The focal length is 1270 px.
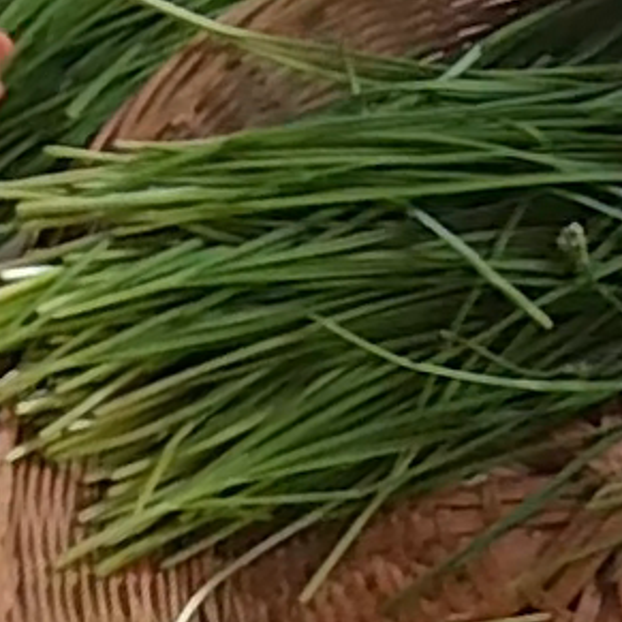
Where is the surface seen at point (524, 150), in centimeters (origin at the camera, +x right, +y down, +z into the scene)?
(8.9, -6.7, 52.2)

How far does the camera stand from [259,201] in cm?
49.4

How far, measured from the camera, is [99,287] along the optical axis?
0.474 metres

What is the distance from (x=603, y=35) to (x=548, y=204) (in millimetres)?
85

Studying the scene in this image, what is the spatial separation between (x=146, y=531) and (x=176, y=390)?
0.055m

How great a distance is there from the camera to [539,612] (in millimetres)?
497

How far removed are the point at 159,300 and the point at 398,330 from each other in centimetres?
9.9

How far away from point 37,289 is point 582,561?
0.772ft

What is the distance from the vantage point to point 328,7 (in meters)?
0.547

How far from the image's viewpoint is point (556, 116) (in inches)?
20.78

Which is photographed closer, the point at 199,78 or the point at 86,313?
the point at 86,313

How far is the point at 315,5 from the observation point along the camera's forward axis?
1.785 ft

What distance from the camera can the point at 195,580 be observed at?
0.518m

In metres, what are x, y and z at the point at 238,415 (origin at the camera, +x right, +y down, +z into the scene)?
(-0.028, 0.041, 0.502)

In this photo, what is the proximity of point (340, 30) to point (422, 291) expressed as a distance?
0.127 meters

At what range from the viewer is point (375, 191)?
507mm

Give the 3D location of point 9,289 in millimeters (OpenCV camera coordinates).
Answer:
(-109, -8, 465)

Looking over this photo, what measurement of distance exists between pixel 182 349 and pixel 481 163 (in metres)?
0.144

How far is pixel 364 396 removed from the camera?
0.516 meters

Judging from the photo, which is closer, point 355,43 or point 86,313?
point 86,313
